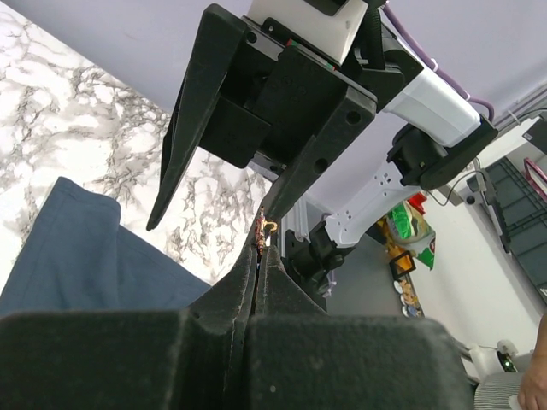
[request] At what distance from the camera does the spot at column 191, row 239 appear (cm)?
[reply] 59.6 centimeters
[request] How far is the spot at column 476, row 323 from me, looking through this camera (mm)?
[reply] 2147 millimeters
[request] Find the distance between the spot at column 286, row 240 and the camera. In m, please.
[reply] 0.791 meters
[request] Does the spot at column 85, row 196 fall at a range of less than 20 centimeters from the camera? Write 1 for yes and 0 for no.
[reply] 0
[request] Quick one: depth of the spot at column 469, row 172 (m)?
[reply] 0.905 meters
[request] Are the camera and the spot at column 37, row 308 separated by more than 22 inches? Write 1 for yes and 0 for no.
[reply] 0
